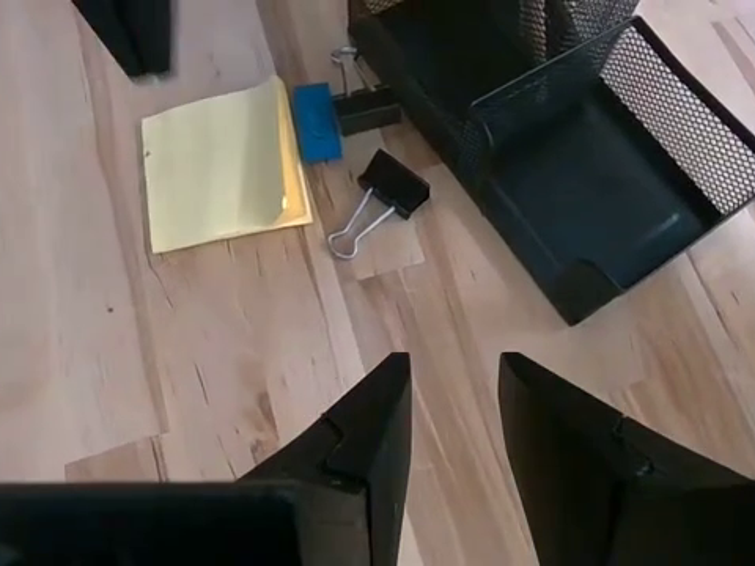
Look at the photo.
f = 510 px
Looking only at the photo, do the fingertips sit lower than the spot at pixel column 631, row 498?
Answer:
No.
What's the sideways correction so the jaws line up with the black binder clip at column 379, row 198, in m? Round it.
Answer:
For the fingers to line up with the black binder clip at column 379, row 198, the hand should shift 0.03 meters left.
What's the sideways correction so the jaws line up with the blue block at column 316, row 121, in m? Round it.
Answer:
For the fingers to line up with the blue block at column 316, row 121, the hand should shift 0.06 meters left.
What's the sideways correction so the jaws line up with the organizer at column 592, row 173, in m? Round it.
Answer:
For the fingers to line up with the organizer at column 592, row 173, the hand should shift 0.08 meters right.
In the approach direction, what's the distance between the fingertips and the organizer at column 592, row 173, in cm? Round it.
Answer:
Counting only the direction the gripper points, the organizer at column 592, row 173 is ahead of the jaw tips by 18 centimeters.
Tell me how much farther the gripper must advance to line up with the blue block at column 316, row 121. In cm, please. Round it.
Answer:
The approach depth from the fingertips to the blue block at column 316, row 121 is about 18 centimeters.
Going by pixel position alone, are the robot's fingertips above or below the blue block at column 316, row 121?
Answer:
In the image, the robot's fingertips are below the blue block at column 316, row 121.
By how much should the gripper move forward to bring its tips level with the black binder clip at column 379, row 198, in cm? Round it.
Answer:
Projected onto the approach axis, the distance from the fingertips to the black binder clip at column 379, row 198 comes to 16 centimeters.
